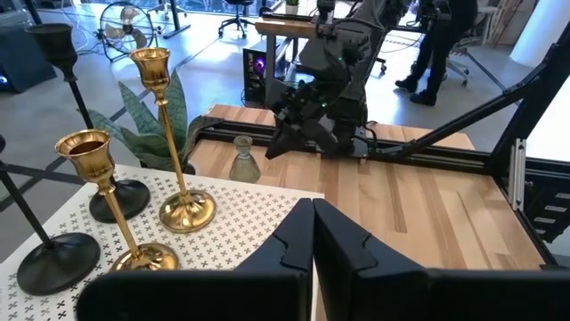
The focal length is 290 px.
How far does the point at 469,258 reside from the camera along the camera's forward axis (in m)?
0.508

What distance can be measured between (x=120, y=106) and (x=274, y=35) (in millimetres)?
1686

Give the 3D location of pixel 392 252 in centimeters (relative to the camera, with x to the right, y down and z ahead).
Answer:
(2.4, 2.0, 6.6)

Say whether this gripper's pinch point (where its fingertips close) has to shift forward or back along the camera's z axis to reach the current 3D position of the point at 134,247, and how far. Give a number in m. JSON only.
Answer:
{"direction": "forward", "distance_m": 0.159}

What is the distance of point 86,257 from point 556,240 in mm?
1052

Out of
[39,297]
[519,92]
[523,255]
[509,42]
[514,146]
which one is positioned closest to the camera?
[39,297]

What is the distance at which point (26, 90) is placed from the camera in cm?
277.8

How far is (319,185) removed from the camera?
2.099ft

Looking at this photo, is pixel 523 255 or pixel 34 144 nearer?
pixel 523 255

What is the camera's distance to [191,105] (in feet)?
8.574

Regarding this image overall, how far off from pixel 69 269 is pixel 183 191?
0.129 m

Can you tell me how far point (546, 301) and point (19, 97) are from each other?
145.90 inches

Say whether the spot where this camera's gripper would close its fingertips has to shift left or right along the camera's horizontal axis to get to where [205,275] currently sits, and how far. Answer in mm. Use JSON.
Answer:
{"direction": "left", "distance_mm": 20}

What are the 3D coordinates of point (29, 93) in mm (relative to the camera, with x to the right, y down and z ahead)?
(-2466, -676, 2735)

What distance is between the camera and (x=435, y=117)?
2704 mm

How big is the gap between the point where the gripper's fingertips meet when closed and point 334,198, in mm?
513

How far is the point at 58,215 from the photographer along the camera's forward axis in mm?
342

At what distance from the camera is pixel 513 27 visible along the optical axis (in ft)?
13.394

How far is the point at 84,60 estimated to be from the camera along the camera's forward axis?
11.266 feet

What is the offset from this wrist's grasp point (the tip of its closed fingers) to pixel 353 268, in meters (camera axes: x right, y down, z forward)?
(0.004, 0.003, -0.050)

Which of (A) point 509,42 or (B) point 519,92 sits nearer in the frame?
(B) point 519,92

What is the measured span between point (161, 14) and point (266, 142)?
477.5cm

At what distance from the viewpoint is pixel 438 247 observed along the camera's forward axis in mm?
524

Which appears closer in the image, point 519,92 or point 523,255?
point 523,255

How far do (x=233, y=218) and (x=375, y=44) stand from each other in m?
0.447

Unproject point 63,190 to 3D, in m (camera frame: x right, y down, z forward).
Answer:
(-1.390, 0.166, 1.776)

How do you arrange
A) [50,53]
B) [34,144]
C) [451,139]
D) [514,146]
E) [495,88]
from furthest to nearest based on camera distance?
[495,88] > [34,144] > [451,139] > [514,146] > [50,53]
